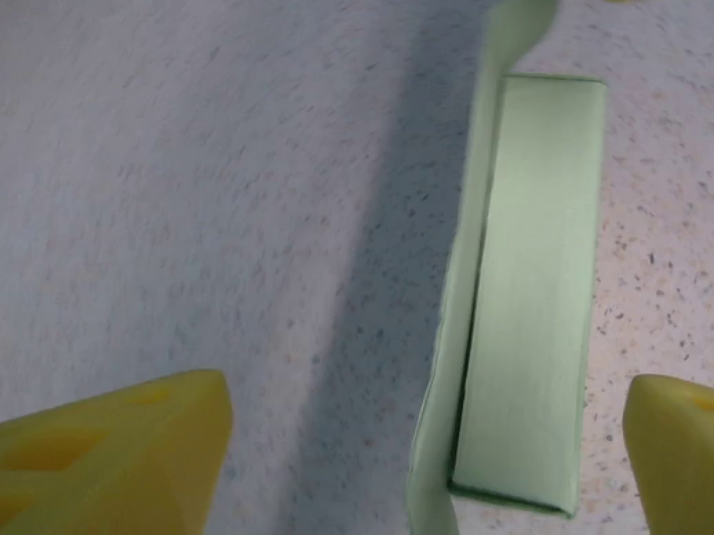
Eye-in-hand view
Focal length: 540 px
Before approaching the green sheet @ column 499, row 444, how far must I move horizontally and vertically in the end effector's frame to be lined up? 2.2 centimetres to the right; 6.2 centimetres down.
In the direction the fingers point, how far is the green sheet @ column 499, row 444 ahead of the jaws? 4.1 centimetres.
